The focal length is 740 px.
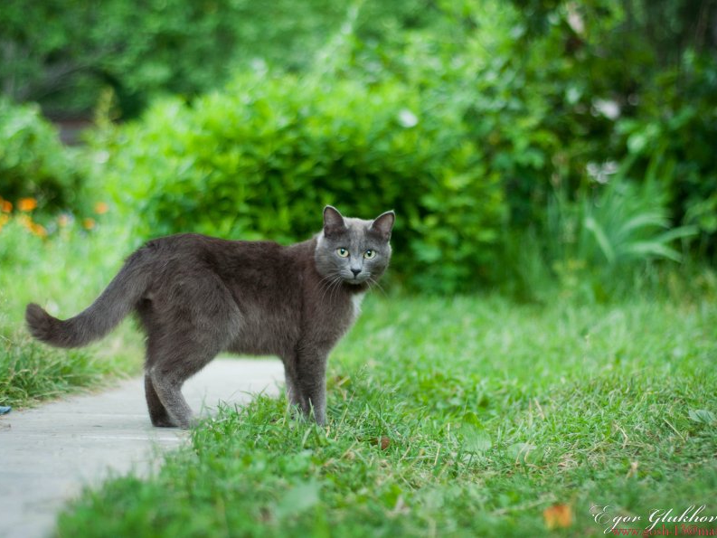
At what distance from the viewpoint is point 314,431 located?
277cm

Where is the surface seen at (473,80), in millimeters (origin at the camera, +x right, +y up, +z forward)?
(1132, 1854, 7260)

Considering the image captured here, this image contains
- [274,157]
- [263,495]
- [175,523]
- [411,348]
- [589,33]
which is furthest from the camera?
[589,33]

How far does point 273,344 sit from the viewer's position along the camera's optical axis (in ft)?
11.1

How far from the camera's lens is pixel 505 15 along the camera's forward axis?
750cm

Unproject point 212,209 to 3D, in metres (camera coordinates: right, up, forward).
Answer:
(-1.13, 0.46, 5.68)

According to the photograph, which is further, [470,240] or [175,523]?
[470,240]

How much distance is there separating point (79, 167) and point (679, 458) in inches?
331

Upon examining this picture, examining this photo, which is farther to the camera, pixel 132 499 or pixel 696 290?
pixel 696 290

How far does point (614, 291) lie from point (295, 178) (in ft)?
9.56

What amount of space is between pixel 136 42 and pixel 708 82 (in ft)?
46.7

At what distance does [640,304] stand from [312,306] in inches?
136

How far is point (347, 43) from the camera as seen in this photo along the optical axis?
771 cm

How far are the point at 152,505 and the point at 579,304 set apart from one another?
4924 millimetres

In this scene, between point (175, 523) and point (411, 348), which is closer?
point (175, 523)

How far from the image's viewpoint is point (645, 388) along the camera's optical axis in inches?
141

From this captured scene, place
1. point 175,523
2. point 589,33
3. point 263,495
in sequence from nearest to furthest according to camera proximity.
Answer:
1. point 175,523
2. point 263,495
3. point 589,33

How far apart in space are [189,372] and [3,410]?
2.70ft

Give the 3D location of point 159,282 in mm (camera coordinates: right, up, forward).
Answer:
(-834, -57, 3082)

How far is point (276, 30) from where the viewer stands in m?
17.2

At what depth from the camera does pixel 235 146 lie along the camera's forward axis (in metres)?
5.75

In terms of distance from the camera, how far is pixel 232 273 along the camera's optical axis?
3.29m

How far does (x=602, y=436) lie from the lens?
304 cm
